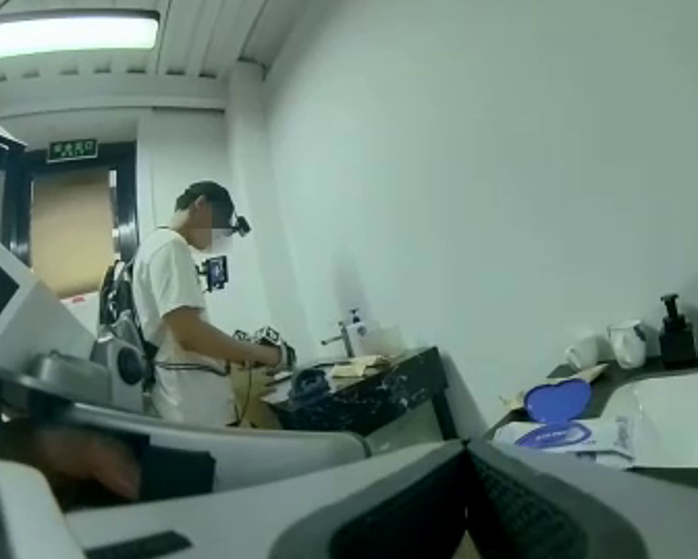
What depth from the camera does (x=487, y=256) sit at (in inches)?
31.12

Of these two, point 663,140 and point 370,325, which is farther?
point 370,325

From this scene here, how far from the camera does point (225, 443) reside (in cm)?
9.1

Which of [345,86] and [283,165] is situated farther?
[283,165]

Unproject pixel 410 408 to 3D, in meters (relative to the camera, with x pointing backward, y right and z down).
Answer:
(-0.878, 0.164, 0.381)

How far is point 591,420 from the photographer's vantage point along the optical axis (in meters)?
0.306

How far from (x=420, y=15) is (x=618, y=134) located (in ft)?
2.645

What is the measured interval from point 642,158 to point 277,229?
1808mm

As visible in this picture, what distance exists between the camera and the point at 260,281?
185.8 centimetres

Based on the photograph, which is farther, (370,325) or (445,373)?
(370,325)

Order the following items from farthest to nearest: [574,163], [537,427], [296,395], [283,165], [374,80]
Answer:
[283,165] → [374,80] → [296,395] → [574,163] → [537,427]

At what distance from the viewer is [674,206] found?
378 mm

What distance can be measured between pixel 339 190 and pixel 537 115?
2.979 ft

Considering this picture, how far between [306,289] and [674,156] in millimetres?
1690

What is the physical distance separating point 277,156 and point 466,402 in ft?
5.702

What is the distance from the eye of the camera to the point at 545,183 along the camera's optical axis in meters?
0.619

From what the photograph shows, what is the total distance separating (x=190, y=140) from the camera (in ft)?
7.195

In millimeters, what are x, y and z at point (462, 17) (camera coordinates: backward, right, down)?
(-752, 269, -795)

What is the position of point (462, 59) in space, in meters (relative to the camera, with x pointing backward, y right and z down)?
(-0.775, 0.280, -0.653)

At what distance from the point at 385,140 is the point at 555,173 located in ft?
2.174

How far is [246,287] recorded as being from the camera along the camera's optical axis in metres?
2.091

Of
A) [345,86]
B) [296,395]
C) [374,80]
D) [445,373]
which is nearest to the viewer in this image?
[296,395]

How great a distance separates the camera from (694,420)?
22.4 cm
